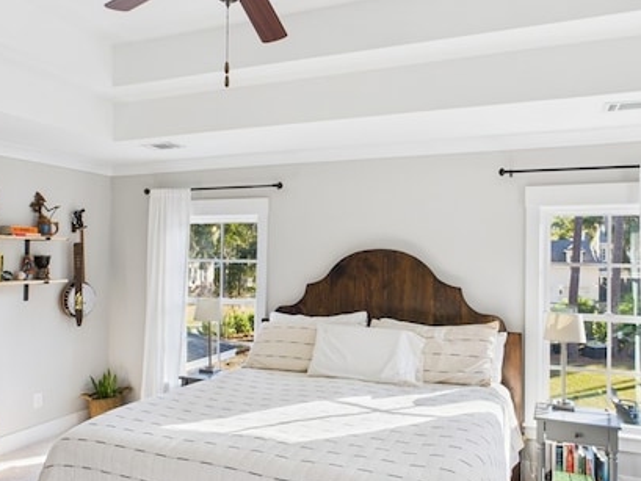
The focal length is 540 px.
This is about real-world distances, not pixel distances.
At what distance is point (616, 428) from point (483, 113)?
6.30 feet

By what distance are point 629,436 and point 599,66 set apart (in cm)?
226

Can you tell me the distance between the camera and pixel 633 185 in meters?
3.40

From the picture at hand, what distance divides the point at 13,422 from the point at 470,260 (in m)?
3.65

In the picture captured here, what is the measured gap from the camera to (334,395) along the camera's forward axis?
3017mm

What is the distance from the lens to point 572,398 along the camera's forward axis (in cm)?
360

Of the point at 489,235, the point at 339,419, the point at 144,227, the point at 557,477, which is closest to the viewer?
the point at 339,419

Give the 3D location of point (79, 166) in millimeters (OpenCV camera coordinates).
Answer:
(-2070, -631, 4721)

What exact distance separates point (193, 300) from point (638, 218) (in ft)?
11.5

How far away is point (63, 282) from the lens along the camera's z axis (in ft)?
15.0

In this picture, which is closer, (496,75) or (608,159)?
(496,75)

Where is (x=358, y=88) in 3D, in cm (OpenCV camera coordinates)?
(23, -90, 324)

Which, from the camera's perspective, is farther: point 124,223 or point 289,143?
point 124,223

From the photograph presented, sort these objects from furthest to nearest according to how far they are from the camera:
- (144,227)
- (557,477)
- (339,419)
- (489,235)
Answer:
(144,227) > (489,235) > (557,477) > (339,419)

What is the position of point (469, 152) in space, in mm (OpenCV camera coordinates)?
(1048, -615, 3818)

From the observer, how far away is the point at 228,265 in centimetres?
473

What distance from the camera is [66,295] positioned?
4.59 m

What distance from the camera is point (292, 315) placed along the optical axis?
414cm

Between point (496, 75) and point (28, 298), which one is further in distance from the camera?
point (28, 298)

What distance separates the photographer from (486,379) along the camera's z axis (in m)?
3.25

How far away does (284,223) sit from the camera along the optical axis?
4399 millimetres

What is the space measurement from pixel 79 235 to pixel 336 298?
2.31 m

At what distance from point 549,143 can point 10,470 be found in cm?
430
